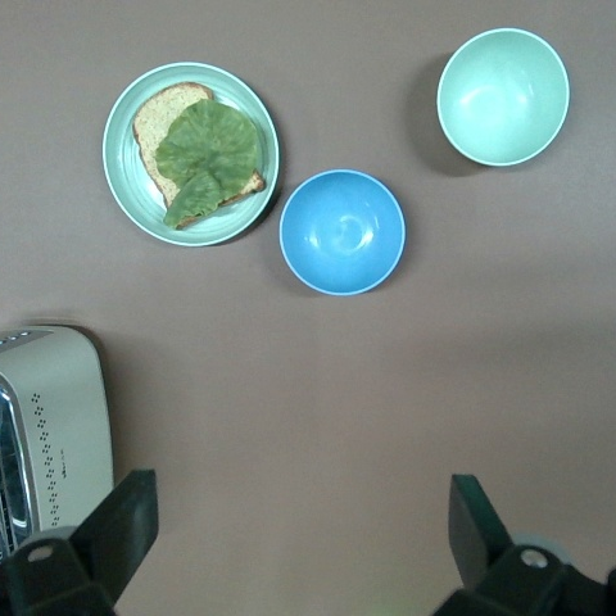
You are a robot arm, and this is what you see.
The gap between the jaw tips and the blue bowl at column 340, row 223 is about 44.4 centimeters.
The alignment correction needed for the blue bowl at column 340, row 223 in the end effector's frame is 1.6 centimeters right and 12.9 centimeters up.
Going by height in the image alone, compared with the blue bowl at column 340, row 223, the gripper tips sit lower.
